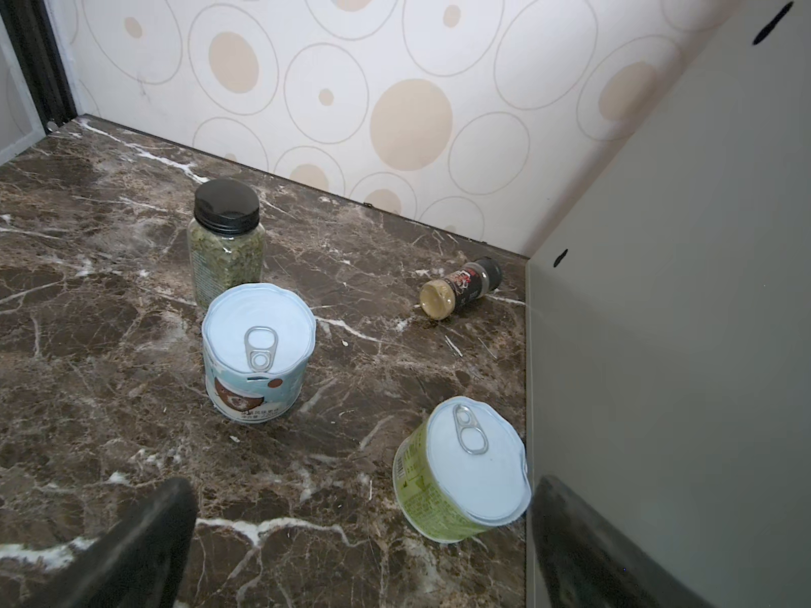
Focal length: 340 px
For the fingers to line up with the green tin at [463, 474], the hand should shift 7 cm to the right.
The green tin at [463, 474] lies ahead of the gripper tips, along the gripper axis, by 8 cm.
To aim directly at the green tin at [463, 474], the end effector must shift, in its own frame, down.
